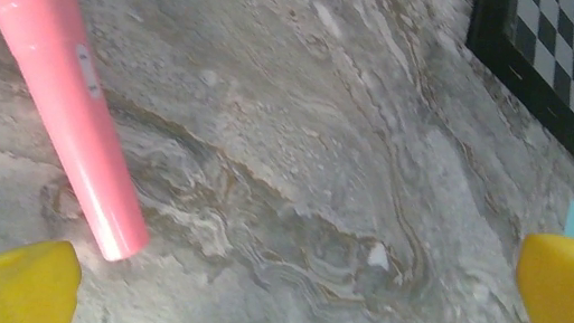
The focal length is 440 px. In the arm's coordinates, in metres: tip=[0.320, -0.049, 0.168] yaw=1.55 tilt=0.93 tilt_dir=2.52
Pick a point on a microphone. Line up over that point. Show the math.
Microphone: at (48, 51)
Where the gripper would land: (114, 240)
Error right in the picture ≈ -0.040 m
Error up in the picture ≈ 0.077 m
Picture right, in the arm's axes = (cos(yaw), sin(yaw)) = (cos(1.55), sin(1.55)) = (0.021, 1.000)
Picture up, in the arm's axes = (-sin(yaw), cos(yaw)) = (-1.000, 0.021)
Move = error right × picture right + error up × picture up = -0.040 × (0.021, 1.000) + 0.077 × (-1.000, 0.021) = (-0.078, -0.038) m
Target = tip + move = (0.320, -0.049) + (-0.078, -0.038) = (0.242, -0.087) m
Distance to move = √((-0.078)² + (-0.038)²) = 0.087 m
Lined up before the move (within 0.02 m)? 0.087 ≥ 0.02, so no
